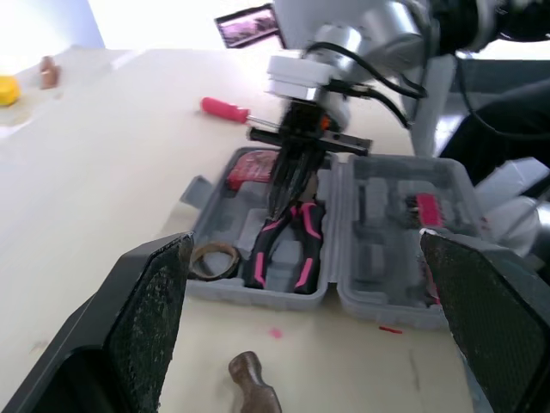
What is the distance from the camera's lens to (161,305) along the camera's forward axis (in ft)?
0.25

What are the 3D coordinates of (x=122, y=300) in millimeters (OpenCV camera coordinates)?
(-28, 17, 62)

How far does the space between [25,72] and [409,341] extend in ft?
2.81

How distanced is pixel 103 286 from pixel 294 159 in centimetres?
25.0

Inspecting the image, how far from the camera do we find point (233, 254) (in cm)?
26.4

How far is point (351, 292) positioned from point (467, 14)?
271mm

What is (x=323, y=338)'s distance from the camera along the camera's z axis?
22.0 centimetres

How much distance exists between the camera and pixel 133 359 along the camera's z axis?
0.06m

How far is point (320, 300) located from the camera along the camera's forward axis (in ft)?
0.78

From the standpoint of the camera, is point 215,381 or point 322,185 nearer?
point 215,381

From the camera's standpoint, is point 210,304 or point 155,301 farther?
point 210,304

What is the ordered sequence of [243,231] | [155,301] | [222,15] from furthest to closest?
[222,15]
[243,231]
[155,301]

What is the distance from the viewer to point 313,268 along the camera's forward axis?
0.25 meters

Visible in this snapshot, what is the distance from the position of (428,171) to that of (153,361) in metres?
0.34

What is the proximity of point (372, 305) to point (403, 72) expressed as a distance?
0.24 m

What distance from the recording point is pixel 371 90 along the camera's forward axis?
0.25m

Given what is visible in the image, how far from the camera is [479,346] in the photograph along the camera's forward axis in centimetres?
7.5

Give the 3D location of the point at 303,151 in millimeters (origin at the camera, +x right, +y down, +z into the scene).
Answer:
(25, -48, 300)

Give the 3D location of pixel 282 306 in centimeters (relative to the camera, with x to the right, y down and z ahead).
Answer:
(0.5, 7.0, 23.7)

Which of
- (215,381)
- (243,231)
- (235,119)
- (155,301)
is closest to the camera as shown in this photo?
(155,301)

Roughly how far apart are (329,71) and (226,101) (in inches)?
12.12

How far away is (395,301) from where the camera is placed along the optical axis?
0.23 metres

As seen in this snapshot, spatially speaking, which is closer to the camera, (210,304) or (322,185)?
(210,304)
